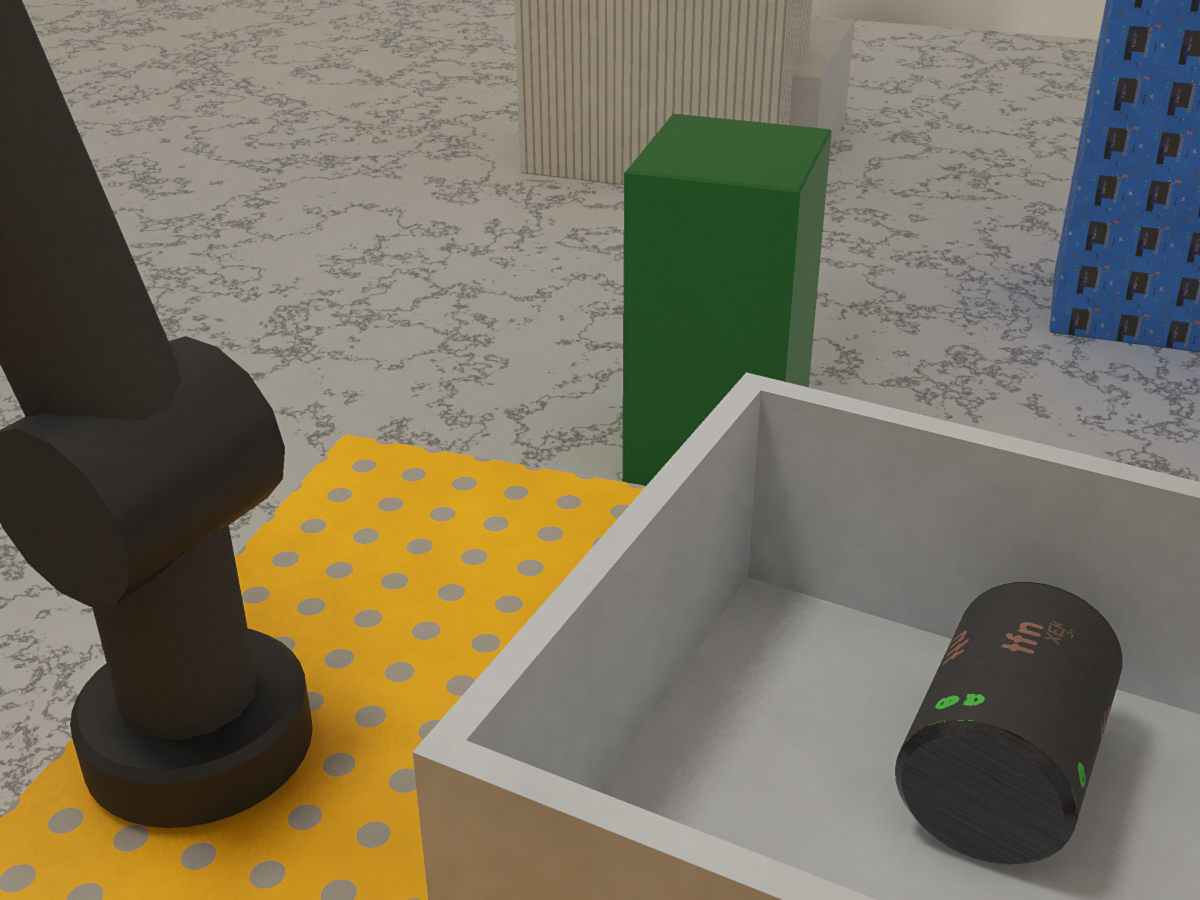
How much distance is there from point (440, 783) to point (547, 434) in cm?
200.5

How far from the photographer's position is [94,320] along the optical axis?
1.669 feet

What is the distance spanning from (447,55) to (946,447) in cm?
404.7

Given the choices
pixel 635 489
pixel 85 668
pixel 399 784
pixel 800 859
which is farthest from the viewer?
pixel 85 668

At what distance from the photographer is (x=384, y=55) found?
14.551ft

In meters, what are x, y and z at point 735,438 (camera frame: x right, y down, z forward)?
(0.066, -0.006, 0.664)

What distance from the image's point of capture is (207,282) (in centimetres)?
301.2

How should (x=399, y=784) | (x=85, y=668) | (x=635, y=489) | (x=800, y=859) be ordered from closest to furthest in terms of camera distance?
(x=800, y=859) < (x=399, y=784) < (x=635, y=489) < (x=85, y=668)

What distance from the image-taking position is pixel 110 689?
624 millimetres

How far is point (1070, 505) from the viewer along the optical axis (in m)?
0.632

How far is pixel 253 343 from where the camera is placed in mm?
2772

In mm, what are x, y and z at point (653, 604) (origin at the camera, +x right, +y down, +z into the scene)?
(24, 70, 618)

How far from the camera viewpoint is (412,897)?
568 millimetres

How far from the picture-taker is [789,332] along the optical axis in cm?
209.8

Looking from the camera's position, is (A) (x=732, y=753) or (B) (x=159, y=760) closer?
(B) (x=159, y=760)

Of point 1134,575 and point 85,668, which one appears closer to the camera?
point 1134,575

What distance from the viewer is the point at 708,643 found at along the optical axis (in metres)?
0.698

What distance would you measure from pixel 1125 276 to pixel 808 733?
90.33 inches

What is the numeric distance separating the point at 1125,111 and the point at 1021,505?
7.011ft

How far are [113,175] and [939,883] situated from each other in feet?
11.202

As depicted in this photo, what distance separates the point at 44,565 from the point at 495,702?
7.75 inches

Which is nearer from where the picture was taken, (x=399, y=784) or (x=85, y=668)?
(x=399, y=784)

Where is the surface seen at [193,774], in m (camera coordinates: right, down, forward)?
(-0.173, 0.138, 0.583)
